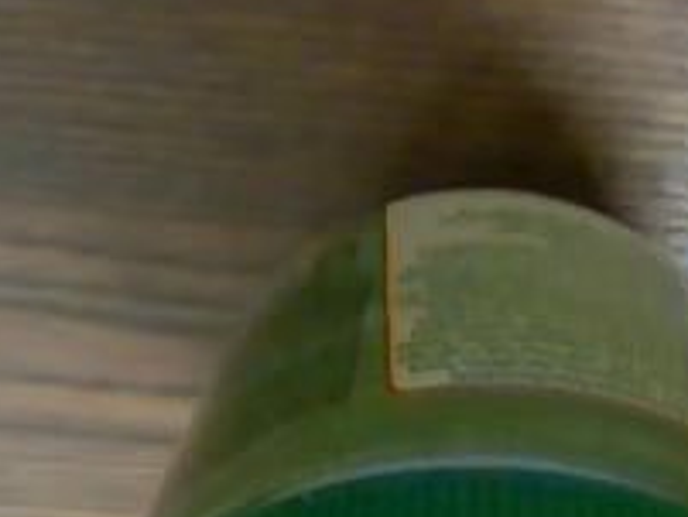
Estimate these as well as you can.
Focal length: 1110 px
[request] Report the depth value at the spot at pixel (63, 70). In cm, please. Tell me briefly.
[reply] The z-distance from the camera to the spot at pixel (63, 70) is 14.7 cm.
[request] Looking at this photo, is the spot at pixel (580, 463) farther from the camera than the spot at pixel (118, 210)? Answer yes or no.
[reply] No.
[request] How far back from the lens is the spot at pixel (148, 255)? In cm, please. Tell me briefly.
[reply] The camera sees the spot at pixel (148, 255) at a depth of 15.6 cm.
